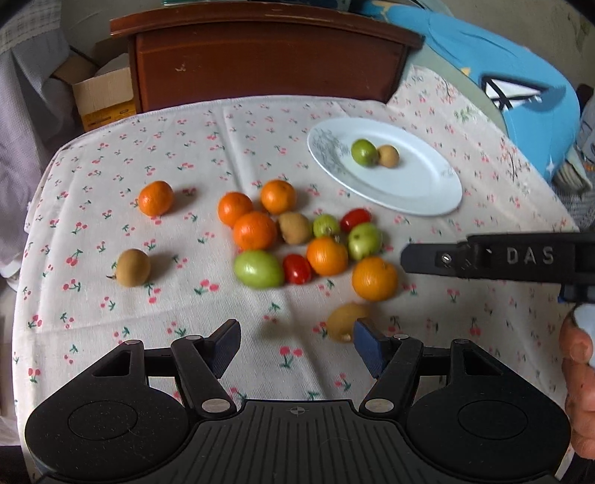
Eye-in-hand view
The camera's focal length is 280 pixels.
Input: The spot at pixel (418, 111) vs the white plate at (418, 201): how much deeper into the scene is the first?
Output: The gap is 13.9 centimeters.
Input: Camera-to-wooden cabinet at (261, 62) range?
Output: That's 35.0 centimeters.
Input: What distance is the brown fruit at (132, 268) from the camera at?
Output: About 16.9 centimeters from the camera.
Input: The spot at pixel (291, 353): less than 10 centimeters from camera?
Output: no
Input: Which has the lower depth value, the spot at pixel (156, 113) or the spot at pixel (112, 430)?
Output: That's the spot at pixel (112, 430).
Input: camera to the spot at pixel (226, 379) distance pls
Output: I'd say 15.2 centimeters.
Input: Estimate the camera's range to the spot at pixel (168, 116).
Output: It's roughly 34.1 centimeters from the lens.
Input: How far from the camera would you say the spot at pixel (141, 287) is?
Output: The camera is 18.2 centimeters from the spot at pixel (141, 287).
